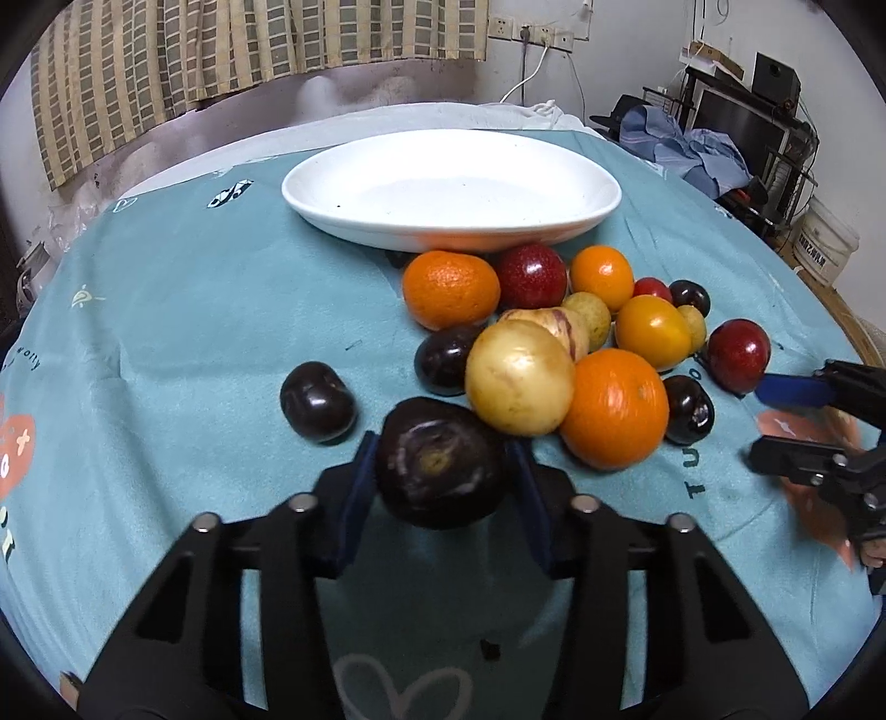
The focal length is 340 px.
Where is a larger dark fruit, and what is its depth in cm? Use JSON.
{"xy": [441, 476], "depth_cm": 9.6}
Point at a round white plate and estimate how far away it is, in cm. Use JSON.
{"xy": [472, 191], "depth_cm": 25.9}
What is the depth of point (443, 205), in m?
0.240
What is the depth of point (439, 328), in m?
0.151
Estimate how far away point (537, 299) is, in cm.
15.7
